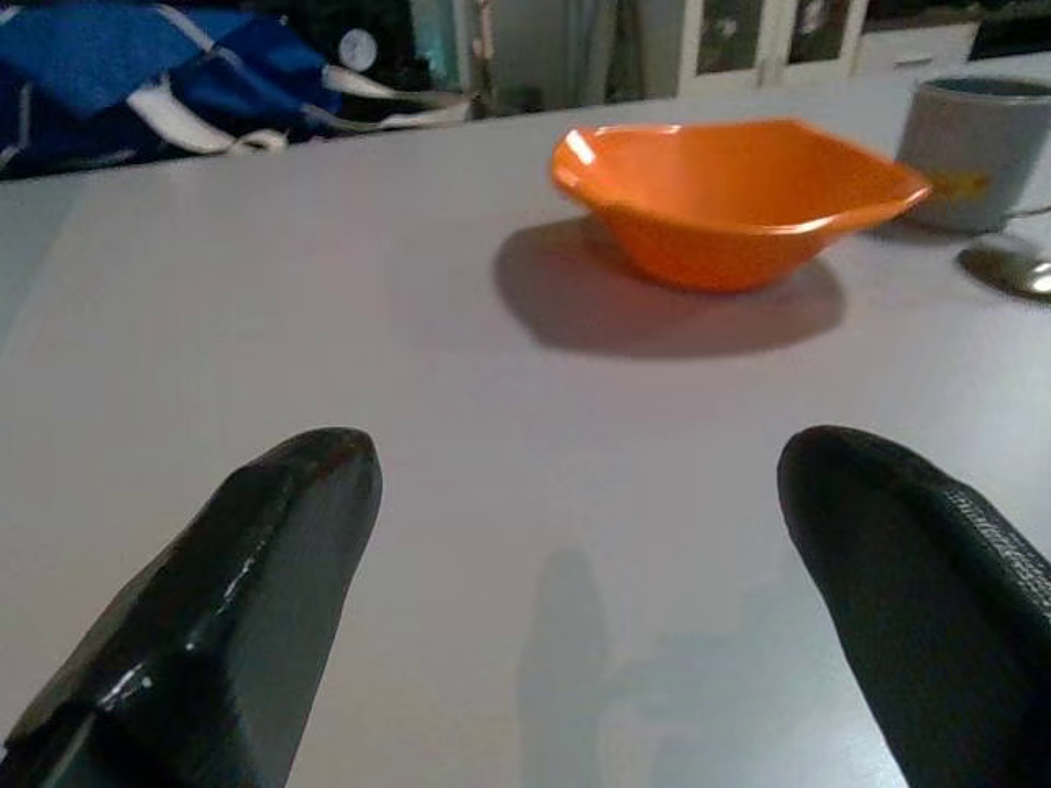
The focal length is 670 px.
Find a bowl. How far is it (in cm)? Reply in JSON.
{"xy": [725, 206], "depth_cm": 41.6}
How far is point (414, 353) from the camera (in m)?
0.307
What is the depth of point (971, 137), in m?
0.383
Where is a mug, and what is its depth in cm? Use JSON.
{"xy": [976, 130], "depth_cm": 38.0}
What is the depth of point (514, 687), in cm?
16.9
